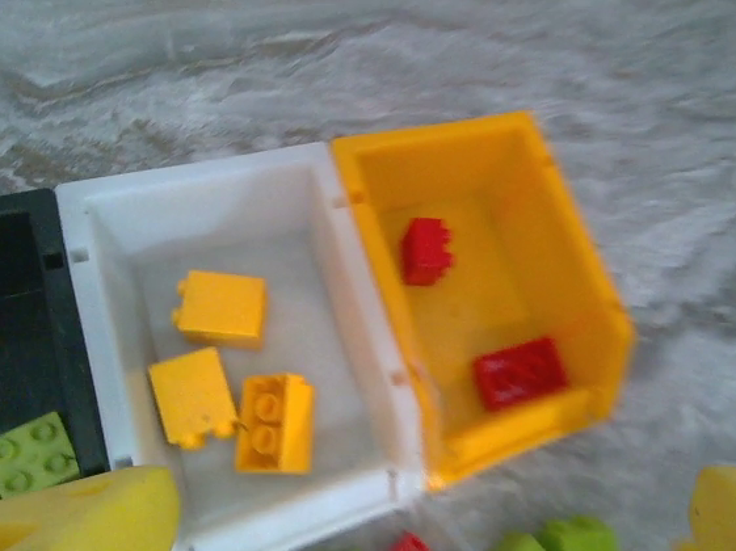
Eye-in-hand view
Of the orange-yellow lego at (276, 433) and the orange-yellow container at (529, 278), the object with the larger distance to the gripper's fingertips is the orange-yellow container.
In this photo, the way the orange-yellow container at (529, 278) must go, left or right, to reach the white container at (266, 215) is left.
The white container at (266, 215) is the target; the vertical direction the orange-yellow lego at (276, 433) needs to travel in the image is up.
